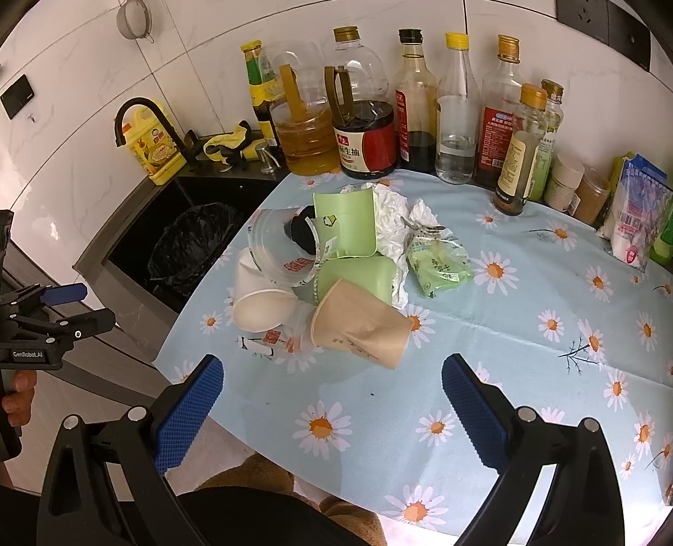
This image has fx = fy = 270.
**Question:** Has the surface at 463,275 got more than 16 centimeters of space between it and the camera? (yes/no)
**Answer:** yes

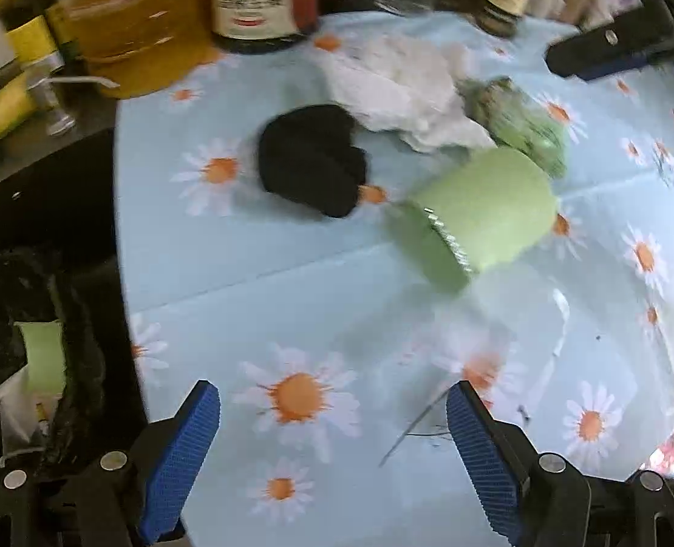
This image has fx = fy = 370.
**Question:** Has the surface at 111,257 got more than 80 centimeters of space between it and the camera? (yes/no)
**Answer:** no

